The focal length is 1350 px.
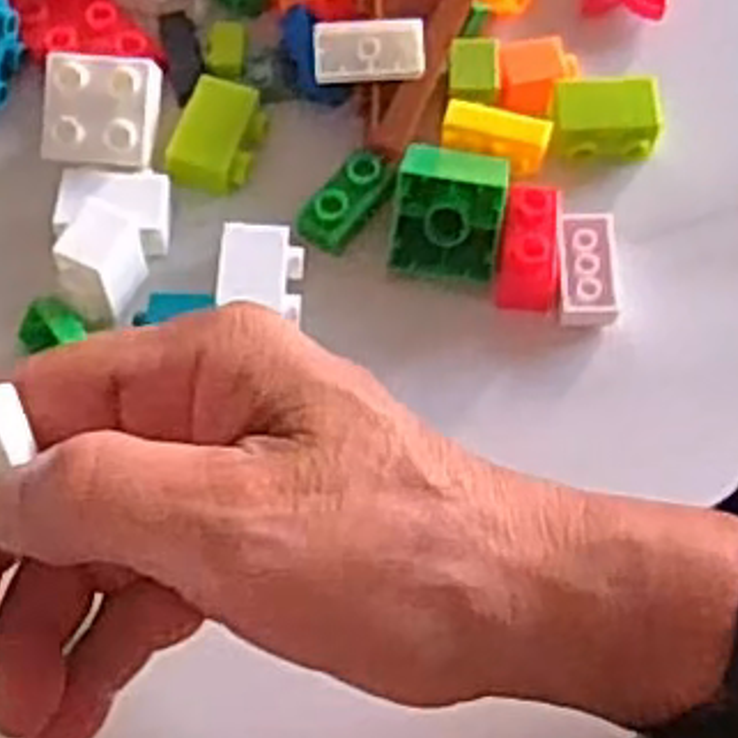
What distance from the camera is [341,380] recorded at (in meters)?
0.276

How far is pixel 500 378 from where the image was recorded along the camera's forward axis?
397 millimetres

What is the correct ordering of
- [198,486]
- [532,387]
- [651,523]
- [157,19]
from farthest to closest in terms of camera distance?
1. [157,19]
2. [532,387]
3. [651,523]
4. [198,486]

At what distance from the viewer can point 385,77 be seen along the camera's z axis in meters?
0.401

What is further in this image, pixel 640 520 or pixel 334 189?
pixel 334 189

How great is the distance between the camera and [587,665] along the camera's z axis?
276 millimetres

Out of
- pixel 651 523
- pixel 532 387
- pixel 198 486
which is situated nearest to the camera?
pixel 198 486

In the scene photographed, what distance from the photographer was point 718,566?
0.912ft

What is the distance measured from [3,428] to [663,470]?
0.640 feet

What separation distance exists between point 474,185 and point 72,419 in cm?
15.5

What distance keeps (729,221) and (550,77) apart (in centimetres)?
7.1

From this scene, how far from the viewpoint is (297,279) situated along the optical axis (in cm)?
39.5

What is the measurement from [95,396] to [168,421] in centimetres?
1.7

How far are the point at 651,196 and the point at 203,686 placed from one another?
0.200 metres

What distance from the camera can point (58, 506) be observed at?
10.03 inches

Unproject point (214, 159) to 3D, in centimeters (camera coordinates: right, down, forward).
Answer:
(-4.7, -6.3, 40.6)

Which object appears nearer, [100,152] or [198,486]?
[198,486]

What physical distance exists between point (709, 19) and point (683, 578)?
0.774ft

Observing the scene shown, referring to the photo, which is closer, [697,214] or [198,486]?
[198,486]

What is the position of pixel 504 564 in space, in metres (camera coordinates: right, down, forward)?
(0.027, 0.038, 0.265)

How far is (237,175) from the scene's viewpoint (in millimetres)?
410

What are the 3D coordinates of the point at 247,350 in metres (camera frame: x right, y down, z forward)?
(-0.025, -0.004, 0.274)

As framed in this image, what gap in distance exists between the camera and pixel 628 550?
0.897ft
